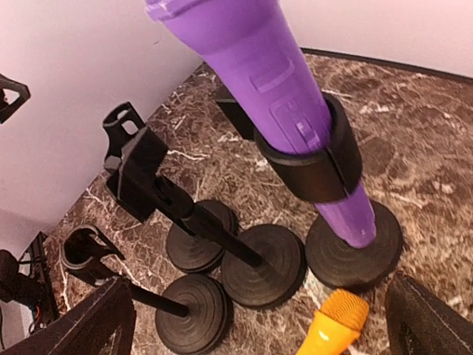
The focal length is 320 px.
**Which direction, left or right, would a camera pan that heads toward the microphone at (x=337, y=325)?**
Right

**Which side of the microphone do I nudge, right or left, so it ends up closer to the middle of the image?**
Right

